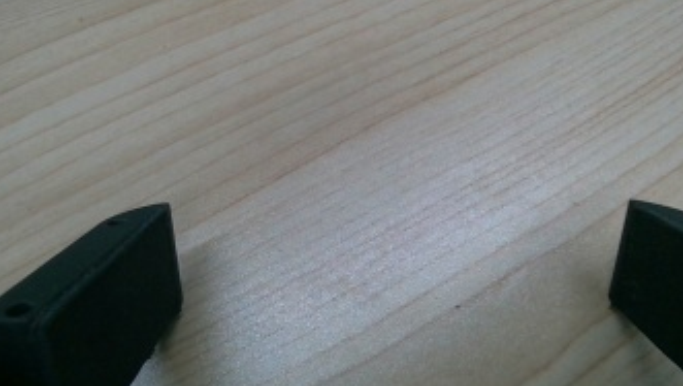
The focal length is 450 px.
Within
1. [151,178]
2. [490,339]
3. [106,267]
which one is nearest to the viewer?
[106,267]

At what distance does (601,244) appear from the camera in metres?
0.132

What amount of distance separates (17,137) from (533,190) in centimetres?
17.8

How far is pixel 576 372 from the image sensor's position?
0.116 meters

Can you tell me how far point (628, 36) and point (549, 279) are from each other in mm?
109

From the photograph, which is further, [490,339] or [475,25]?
[475,25]

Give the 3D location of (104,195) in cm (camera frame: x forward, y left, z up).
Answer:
(14.7, 7.8, -0.1)

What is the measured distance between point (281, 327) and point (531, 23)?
148 mm

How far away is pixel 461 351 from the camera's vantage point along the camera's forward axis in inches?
4.70

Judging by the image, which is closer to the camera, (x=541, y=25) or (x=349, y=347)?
(x=349, y=347)

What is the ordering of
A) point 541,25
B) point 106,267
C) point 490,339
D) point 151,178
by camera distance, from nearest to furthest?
1. point 106,267
2. point 490,339
3. point 151,178
4. point 541,25

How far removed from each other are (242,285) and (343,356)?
0.116 ft

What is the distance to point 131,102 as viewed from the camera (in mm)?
164

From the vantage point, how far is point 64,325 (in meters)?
0.061

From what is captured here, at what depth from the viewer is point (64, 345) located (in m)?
0.061

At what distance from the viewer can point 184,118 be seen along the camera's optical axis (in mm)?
160

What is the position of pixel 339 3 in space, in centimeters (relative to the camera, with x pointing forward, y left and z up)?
(18.4, 0.1, 7.8)

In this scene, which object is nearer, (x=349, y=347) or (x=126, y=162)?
(x=349, y=347)

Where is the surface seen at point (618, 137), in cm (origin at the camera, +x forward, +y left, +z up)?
(14.9, -9.3, 1.9)

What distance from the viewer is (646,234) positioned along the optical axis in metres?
0.087

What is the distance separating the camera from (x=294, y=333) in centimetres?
12.4

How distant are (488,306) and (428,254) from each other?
22mm

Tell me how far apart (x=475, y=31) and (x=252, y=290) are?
12.8 centimetres
